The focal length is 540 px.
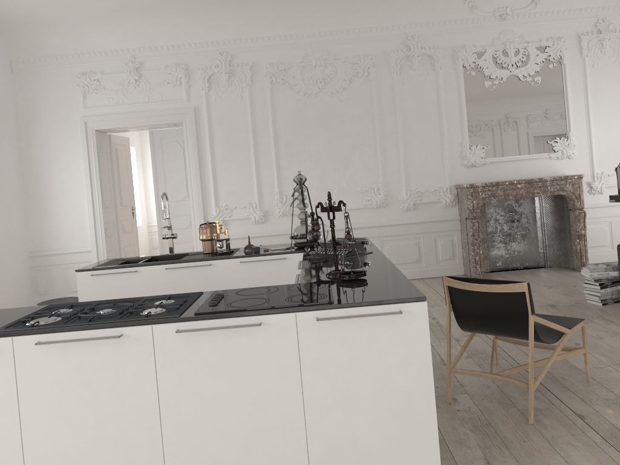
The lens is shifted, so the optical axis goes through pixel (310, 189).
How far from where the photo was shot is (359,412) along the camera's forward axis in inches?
92.3

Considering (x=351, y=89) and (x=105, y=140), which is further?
(x=105, y=140)

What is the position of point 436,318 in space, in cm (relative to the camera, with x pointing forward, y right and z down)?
(526, 125, 126)

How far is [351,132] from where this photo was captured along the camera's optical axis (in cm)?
729

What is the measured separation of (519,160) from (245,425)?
5.99m

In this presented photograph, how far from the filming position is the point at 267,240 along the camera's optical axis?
287 inches

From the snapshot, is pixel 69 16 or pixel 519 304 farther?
pixel 69 16

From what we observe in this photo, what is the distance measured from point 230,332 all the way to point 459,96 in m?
5.79

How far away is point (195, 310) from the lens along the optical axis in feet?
8.13

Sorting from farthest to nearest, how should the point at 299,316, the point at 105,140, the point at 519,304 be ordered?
the point at 105,140
the point at 519,304
the point at 299,316

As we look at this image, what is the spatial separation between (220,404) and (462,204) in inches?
211

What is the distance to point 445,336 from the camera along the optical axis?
4.63 m

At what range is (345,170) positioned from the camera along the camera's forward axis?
7.30m

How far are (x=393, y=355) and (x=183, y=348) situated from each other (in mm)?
923

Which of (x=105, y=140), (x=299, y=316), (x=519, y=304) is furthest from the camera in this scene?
(x=105, y=140)

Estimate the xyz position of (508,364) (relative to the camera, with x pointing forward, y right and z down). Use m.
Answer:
(3.85, 1.43, 1.26)

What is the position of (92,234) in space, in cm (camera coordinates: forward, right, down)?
(728, -296, 60)

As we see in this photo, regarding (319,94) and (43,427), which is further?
(319,94)

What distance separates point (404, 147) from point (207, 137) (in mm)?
2681

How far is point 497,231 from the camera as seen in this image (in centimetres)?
740

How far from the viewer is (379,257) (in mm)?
3611

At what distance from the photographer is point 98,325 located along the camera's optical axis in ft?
7.73

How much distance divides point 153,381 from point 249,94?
17.6 ft
